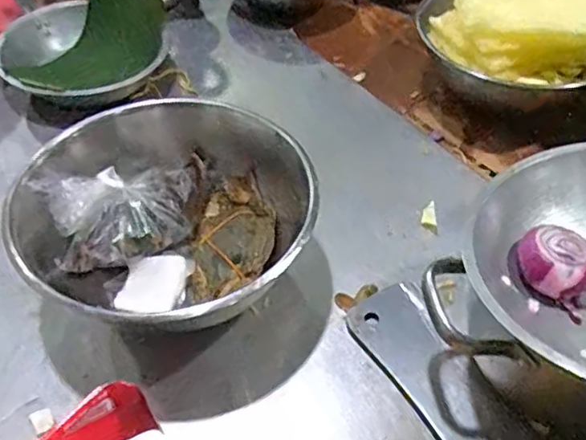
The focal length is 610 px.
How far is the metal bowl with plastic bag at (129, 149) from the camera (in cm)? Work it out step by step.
Edge pixels: (0, 213), (318, 213)
Real size ≈ 28.9 cm
Size in pixels = 318 − 0 = 318 px
Distance from the camera = focal length × real size / size in pixels = 610 × 28.9 / 318 = 55.4 cm
